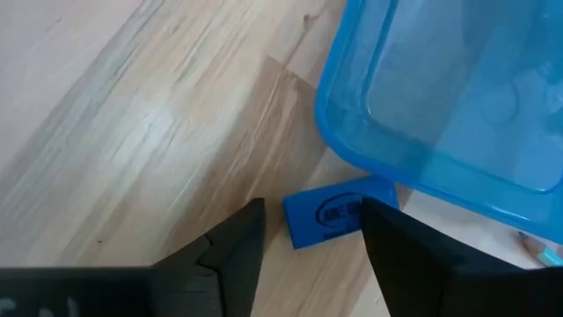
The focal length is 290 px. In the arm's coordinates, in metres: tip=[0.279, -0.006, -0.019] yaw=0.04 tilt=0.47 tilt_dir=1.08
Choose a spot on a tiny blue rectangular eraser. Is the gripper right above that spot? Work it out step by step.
Tiny blue rectangular eraser: pixel (339, 211)
Going straight down, the gripper lands at: (310, 211)
Error right in the image ≈ 0.009 m
Error up in the image ≈ 0.001 m
Image right, in the arm's axes = (cos(yaw), sin(yaw)) = (cos(0.04), sin(0.04)) = (0.999, 0.040)
Image up, in the arm's axes = (-sin(yaw), cos(yaw)) = (-0.040, 0.999)
Move = error right * image right + error up * image up = 0.009 * (0.999, 0.040) + 0.001 * (-0.040, 0.999) = (0.009, 0.001) m
New position = tip + move = (0.279, -0.006) + (0.009, 0.001) = (0.288, -0.005) m
Distance to move = sqrt(0.009^2 + 0.001^2) = 0.009 m
Lined up (within 0.02 m)? 0.009 < 0.02, so yes
